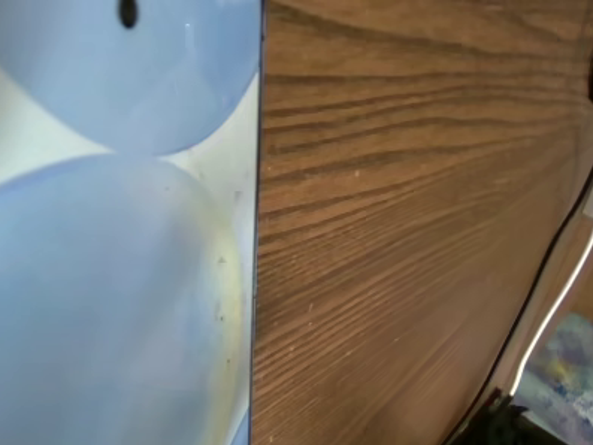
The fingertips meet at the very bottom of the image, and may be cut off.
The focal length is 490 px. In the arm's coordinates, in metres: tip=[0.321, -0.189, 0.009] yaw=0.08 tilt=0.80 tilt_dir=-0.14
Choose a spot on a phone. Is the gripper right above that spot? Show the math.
Phone: pixel (26, 133)
Where the gripper would land: (193, 376)
Offset right in the picture ≈ -0.021 m
Offset up in the picture ≈ 0.061 m
Picture right, in the arm's axes = (cos(yaw), sin(yaw)) = (cos(0.08), sin(0.08)) = (0.997, 0.080)
Picture up, in the arm's axes = (-sin(yaw), cos(yaw)) = (-0.080, 0.997)
Move = offset right × picture right + offset up × picture up = -0.021 × (0.997, 0.080) + 0.061 × (-0.080, 0.997) = (-0.026, 0.059) m
Target = tip + move = (0.321, -0.189) + (-0.026, 0.059) = (0.295, -0.130) m
Length of the move = √((-0.026)² + 0.059²) = 0.064 m
Lined up (within 0.02 m)? 0.064 ≥ 0.02, so no
